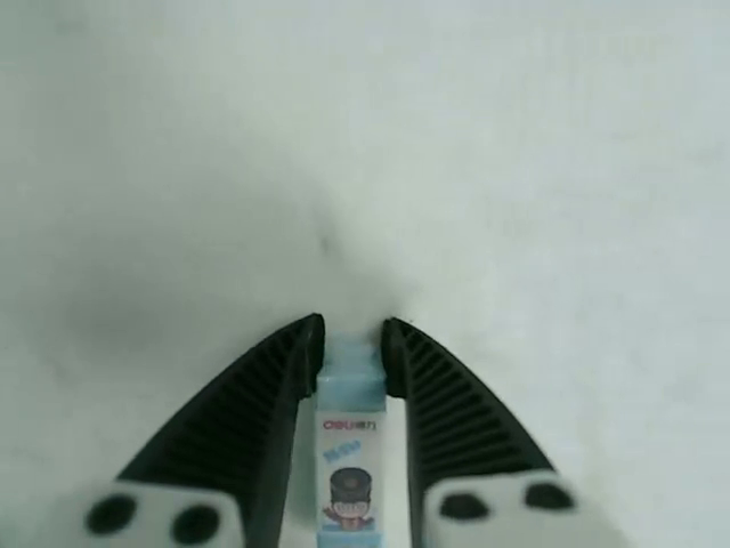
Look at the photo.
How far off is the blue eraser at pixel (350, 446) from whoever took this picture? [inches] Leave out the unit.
5.4
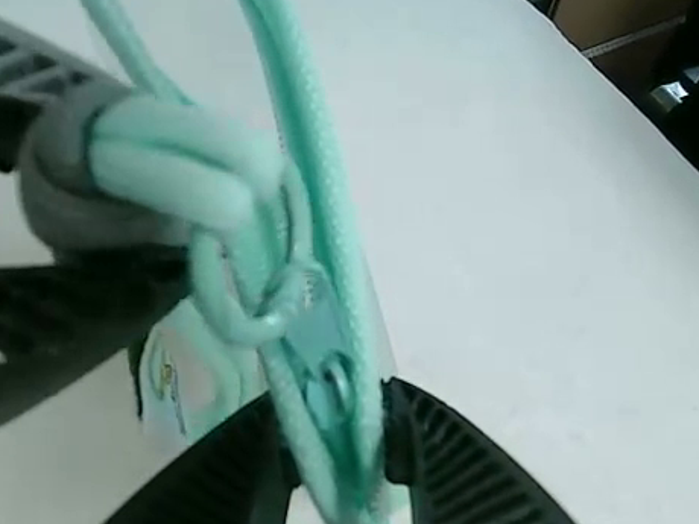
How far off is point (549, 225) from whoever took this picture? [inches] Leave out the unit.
14.8
